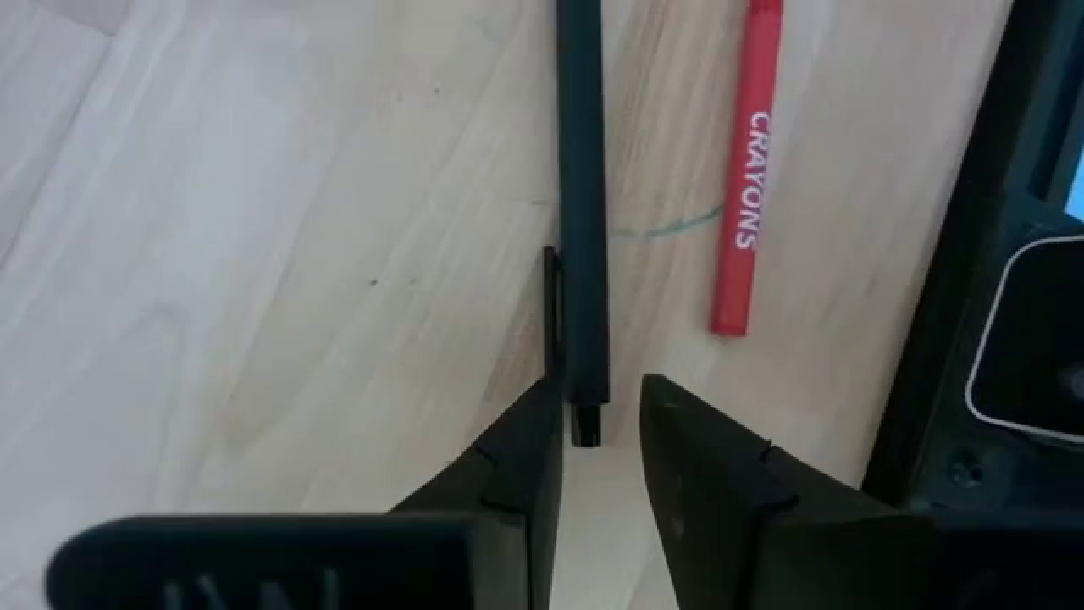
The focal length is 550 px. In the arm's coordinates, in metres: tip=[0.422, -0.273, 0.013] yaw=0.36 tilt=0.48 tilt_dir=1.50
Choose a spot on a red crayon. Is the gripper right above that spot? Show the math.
Red crayon: pixel (751, 170)
Where the gripper would land: (591, 404)
Gap right in the picture ≈ 0.036 m
Gap up in the picture ≈ 0.051 m
Picture right, in the arm's axes = (cos(yaw), sin(yaw)) = (cos(0.36), sin(0.36)) = (0.936, 0.352)
Picture up, in the arm's axes = (-sin(yaw), cos(yaw)) = (-0.352, 0.936)
Move = gap right × picture right + gap up × picture up = 0.036 × (0.936, 0.352) + 0.051 × (-0.352, 0.936) = (0.016, 0.060) m
New position = tip + move = (0.422, -0.273) + (0.016, 0.060) = (0.438, -0.213) m
Distance to move = √(0.016² + 0.060²) = 0.062 m
Lined up (within 0.02 m)? 0.062 ≥ 0.02, so no
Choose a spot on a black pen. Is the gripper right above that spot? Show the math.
Black pen: pixel (581, 187)
Where the gripper would land: (591, 404)
Gap right in the picture ≈ -0.002 m
Gap up in the picture ≈ 0.045 m
Picture right, in the arm's axes = (cos(yaw), sin(yaw)) = (cos(0.36), sin(0.36)) = (0.936, 0.352)
Picture up, in the arm's axes = (-sin(yaw), cos(yaw)) = (-0.352, 0.936)
Move = gap right × picture right + gap up × picture up = -0.002 × (0.936, 0.352) + 0.045 × (-0.352, 0.936) = (-0.018, 0.041) m
New position = tip + move = (0.422, -0.273) + (-0.018, 0.041) = (0.404, -0.232) m
Distance to move = √((-0.018)² + 0.041²) = 0.045 m
Lined up (within 0.02 m)? 0.045 ≥ 0.02, so no
